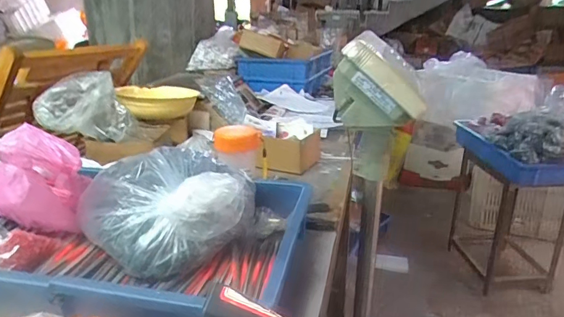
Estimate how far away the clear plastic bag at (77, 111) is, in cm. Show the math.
Edges: (33, 116), (133, 116)
Actual size ≈ 19.8 cm
Apparent size = 133 − 33 = 100 px
Focal length ≈ 440 px
Depth = focal length × actual size / apparent size = 440 × 19.8 / 100 = 87.1 cm
